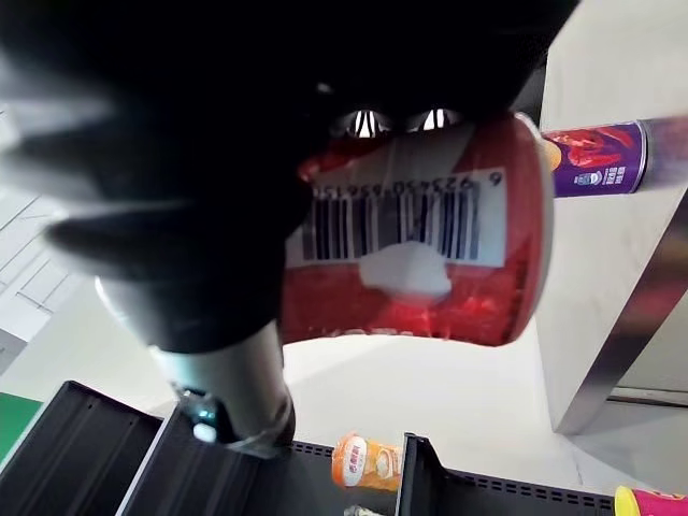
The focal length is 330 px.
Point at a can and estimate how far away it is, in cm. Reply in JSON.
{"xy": [424, 239], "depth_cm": 7.8}
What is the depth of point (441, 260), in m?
0.078
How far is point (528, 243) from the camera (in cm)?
7.3
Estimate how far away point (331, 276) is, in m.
0.082
